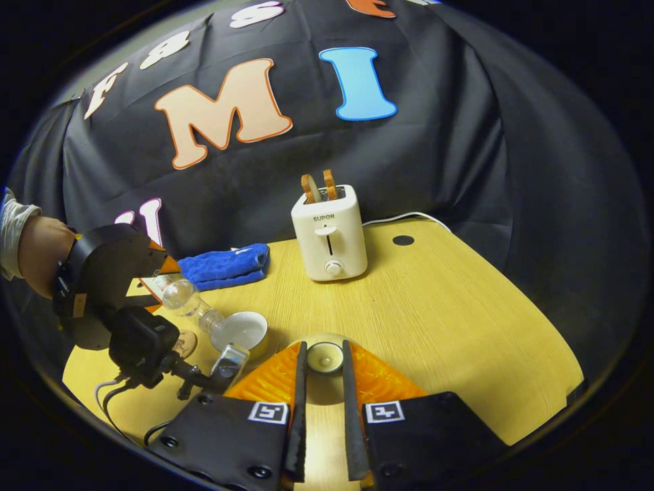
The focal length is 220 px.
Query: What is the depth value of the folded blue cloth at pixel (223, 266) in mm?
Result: Around 543 millimetres
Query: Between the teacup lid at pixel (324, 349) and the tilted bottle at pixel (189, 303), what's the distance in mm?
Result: Around 222 millimetres
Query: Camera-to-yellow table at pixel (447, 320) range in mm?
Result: Around 267 millimetres
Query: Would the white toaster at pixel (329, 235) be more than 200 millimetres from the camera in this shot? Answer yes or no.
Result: Yes
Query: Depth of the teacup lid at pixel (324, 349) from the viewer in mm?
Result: Around 130 millimetres
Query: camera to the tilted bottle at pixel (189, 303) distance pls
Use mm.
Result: Around 248 millimetres
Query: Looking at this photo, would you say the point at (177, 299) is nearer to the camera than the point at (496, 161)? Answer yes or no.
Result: Yes
